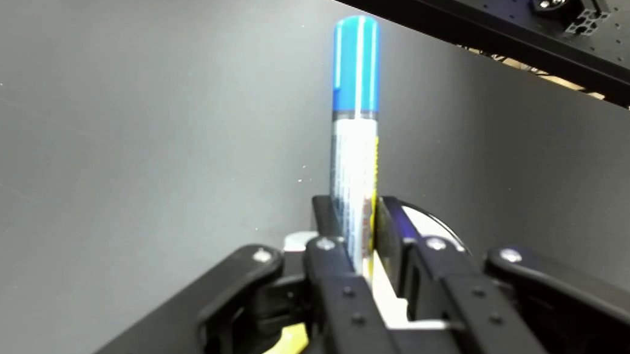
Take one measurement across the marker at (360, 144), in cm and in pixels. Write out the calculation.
True size ≈ 1.7 cm
Edges: (332, 143), (377, 145)
Size in the image = sqrt((377 - 332)^2 + (145 - 143)^2) = 45 px
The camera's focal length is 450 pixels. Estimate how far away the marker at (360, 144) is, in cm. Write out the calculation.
Depth = focal length * true size / size in the image = 450 * 1.7 / 45 = 17.0 cm
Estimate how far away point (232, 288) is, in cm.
10.6
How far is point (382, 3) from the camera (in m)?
0.503
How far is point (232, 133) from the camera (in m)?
0.349
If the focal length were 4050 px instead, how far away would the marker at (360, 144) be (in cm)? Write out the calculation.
Depth = focal length * true size / size in the image = 4050 * 1.7 / 45 = 153.0 cm
